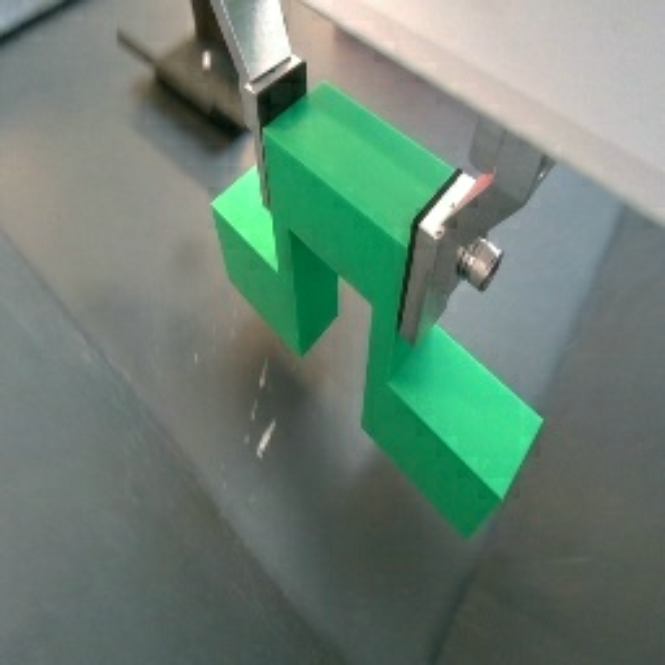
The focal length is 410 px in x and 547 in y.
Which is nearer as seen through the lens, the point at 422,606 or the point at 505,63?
the point at 505,63

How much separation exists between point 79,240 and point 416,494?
0.883 feet

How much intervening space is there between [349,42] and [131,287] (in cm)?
28.1

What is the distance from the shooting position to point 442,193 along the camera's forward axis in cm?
11.4

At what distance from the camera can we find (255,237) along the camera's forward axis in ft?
0.63

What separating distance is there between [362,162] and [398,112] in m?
0.25

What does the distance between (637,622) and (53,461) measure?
0.770 feet

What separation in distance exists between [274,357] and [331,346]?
0.118 ft

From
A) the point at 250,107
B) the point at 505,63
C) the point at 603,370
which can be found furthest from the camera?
the point at 603,370

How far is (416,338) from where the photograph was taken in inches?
5.23

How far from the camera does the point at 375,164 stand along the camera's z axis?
131mm

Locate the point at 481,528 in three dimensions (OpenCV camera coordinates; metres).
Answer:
(0.081, 0.077, 0.209)

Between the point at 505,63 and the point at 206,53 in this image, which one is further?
the point at 206,53

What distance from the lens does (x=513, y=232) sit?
0.29 m

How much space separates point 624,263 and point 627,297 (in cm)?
3.0

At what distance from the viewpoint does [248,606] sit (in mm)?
173

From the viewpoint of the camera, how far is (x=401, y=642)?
187mm

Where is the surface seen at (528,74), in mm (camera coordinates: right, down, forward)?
(33, -32, 65)

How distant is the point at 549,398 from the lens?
0.23 meters

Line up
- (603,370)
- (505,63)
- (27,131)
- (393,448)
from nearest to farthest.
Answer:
1. (505,63)
2. (393,448)
3. (603,370)
4. (27,131)

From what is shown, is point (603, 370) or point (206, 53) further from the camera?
point (206, 53)

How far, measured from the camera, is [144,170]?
32.6cm

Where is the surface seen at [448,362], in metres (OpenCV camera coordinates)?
(0.049, 0.009, 0.162)
